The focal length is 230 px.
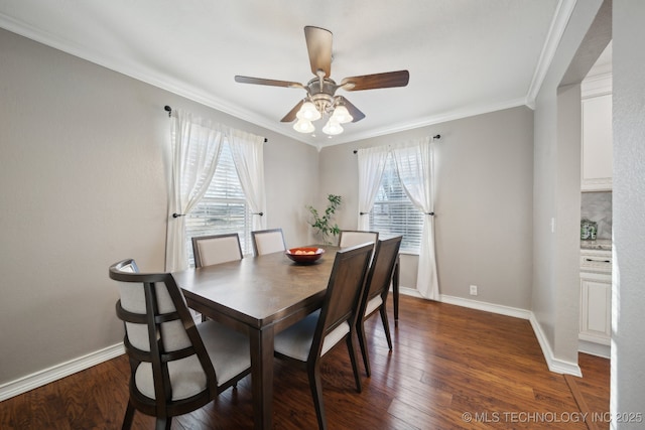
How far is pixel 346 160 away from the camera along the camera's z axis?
406cm

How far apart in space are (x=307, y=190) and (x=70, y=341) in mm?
3204

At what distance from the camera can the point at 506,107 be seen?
274 centimetres

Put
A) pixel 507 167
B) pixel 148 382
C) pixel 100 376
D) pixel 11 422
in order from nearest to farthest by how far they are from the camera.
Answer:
pixel 148 382, pixel 11 422, pixel 100 376, pixel 507 167

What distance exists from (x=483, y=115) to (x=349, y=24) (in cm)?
221

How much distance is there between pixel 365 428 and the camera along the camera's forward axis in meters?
1.32

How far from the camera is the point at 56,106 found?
5.82 feet

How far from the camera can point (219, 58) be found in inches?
80.4

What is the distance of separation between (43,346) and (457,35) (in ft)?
12.5

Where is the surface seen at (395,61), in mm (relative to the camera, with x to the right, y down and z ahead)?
(645, -1351, 2059)

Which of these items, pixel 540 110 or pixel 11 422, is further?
pixel 540 110

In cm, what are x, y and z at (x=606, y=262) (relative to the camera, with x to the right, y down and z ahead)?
(232, 39, 191)

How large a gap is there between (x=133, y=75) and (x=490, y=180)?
3957 mm

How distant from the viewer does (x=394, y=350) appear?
6.81 ft

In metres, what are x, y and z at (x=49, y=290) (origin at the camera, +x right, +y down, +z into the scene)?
(-2.03, 0.56, 1.74)

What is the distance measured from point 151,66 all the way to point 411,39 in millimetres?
2287

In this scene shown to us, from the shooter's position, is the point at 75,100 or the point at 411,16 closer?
the point at 411,16

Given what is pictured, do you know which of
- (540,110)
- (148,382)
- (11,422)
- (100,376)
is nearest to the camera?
(148,382)

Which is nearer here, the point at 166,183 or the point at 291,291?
the point at 291,291

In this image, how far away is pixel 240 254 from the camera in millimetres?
2336

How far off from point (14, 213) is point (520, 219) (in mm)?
4533

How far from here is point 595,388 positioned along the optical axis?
160 centimetres

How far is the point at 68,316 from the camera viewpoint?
1.81m
